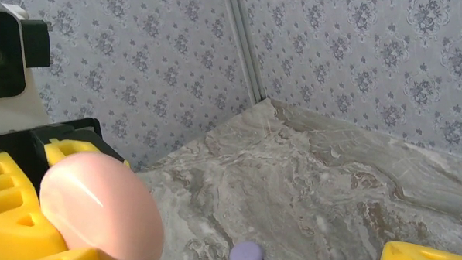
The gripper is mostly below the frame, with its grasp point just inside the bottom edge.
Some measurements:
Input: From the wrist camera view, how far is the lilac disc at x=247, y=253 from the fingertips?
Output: 371 mm
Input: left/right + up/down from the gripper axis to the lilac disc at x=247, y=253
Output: 12 mm to the right, 265 mm down
